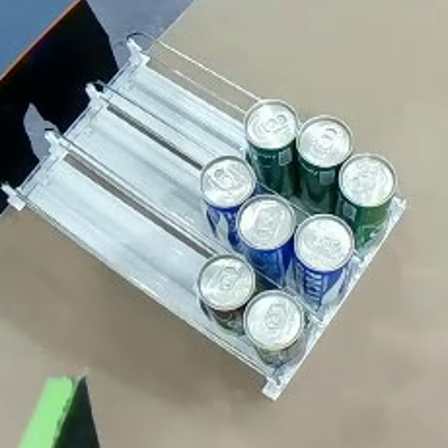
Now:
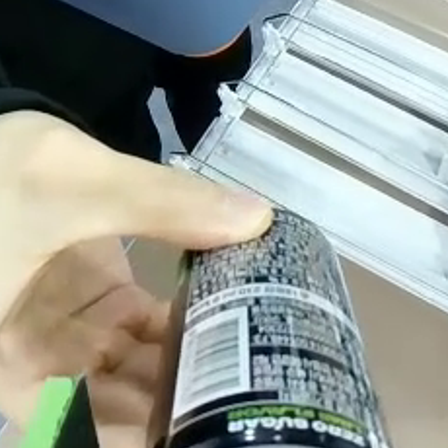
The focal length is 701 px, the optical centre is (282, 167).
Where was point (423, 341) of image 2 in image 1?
[174, 344]
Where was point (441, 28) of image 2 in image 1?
[231, 96]
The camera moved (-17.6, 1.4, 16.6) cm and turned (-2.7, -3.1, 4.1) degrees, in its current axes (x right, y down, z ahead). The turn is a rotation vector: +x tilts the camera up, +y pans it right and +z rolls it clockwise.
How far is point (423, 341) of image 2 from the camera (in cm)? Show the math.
Match in image 1: (174, 344)
Lens distortion: too large to triangulate
Estimated depth ~ 55.2 cm
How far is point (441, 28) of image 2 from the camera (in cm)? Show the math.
Match in image 1: (231, 96)
Lens distortion: too large to triangulate
Estimated depth ~ 65.6 cm
